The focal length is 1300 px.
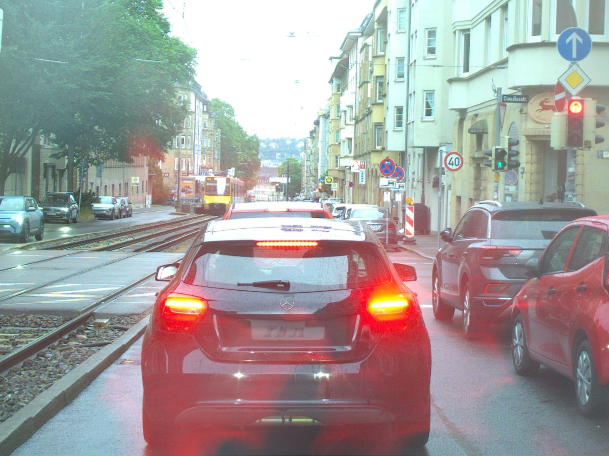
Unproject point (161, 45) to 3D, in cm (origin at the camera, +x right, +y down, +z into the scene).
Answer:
(-813, -1036, 7428)

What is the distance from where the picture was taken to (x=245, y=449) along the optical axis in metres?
7.58

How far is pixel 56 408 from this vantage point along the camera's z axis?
9.32 metres

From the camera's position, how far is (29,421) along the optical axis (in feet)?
28.3

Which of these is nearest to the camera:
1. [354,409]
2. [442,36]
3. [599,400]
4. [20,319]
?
[354,409]

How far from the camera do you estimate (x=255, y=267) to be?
298 inches

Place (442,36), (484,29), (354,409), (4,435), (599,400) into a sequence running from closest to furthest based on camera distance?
(354,409) < (4,435) < (599,400) < (484,29) < (442,36)

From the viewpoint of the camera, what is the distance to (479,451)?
798 cm

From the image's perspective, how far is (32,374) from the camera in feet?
39.0

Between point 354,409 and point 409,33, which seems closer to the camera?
point 354,409

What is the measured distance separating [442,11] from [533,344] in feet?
154

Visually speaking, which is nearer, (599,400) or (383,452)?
(383,452)

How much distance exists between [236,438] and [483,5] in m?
41.4

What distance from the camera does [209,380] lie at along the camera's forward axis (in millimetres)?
7536

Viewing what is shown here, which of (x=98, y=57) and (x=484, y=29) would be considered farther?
(x=98, y=57)

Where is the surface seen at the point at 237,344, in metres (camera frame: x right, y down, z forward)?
(-0.39, 0.67, 7.57)

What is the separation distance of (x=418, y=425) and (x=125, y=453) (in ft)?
5.96

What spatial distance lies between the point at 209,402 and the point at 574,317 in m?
3.48

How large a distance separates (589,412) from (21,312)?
9540mm

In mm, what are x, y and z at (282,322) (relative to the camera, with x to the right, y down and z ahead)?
(-125, 545, 7591)

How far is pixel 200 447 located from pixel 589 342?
10.8 ft

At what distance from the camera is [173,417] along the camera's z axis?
7.61m

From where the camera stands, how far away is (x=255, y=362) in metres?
7.54
